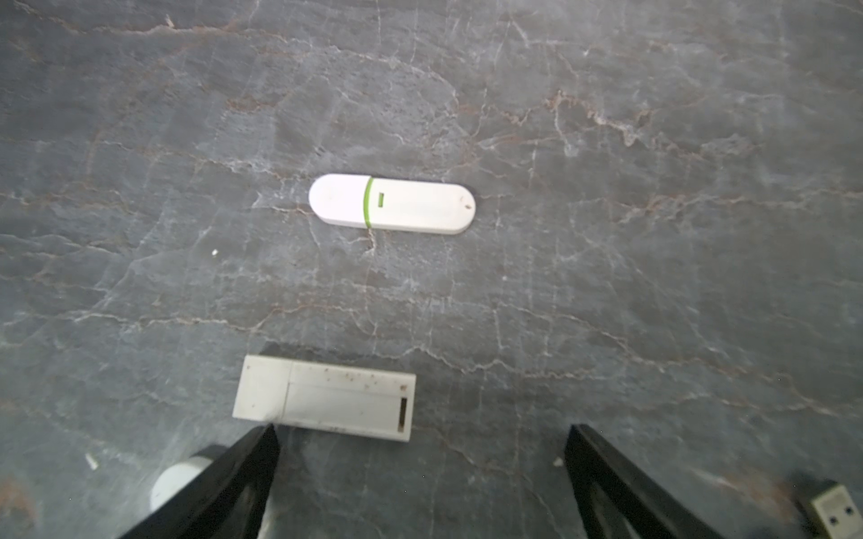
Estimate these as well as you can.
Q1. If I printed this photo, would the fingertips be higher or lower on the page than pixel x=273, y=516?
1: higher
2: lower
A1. 1

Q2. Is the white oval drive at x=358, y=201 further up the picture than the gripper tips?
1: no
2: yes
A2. 2

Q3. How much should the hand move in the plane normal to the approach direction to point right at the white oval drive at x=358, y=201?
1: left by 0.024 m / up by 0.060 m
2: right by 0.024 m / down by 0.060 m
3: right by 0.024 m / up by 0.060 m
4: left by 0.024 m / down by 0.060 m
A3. 1

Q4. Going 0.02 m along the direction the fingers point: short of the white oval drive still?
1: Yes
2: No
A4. 1

